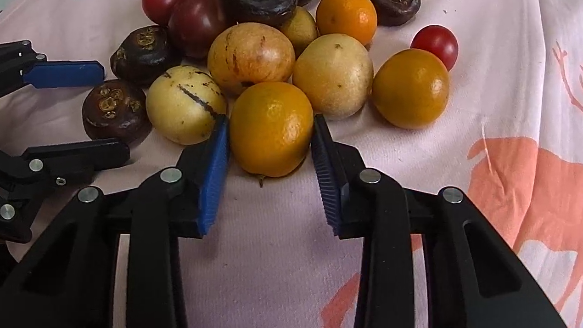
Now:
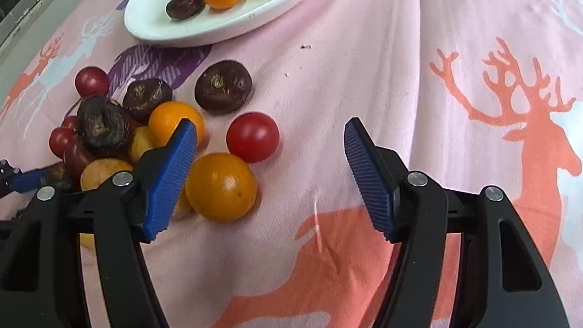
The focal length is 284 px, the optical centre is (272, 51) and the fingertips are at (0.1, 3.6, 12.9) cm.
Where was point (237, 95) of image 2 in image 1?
[410, 10]
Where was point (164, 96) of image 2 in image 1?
out of view
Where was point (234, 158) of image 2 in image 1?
[438, 60]
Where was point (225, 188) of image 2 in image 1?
[433, 88]
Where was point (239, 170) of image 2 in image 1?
[444, 73]
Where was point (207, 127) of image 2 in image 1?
[375, 30]
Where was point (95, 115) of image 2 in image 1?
out of view
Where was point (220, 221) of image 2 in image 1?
[397, 128]
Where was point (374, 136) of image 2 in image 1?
[521, 86]
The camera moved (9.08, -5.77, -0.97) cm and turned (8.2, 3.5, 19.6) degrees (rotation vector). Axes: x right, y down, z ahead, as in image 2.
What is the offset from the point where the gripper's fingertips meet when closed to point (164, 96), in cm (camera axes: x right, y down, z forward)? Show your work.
Match in image 1: out of view, so can't triangulate
Estimated depth ≈ 20.4 cm
Right of the camera ≈ -8.3 cm
Down from the camera ≈ 3.4 cm
Offset = (right, down, depth) − fingertips = (-8.3, 3.4, 20.4) − (0.1, 3.6, 12.9) = (-8.4, -0.2, 7.5) cm
Between the fingers? no
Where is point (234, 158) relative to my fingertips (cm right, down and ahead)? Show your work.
Match in image 1: (438, 60)
Lens distortion: too large to triangulate
Estimated depth ≈ 13.2 cm
Right of the camera ≈ -1.9 cm
Down from the camera ≈ 5.3 cm
Offset = (right, down, depth) − fingertips = (-1.9, 5.3, 13.2) − (0.1, 3.6, 12.9) = (-2.0, 1.7, 0.3) cm
Between the fingers? maybe
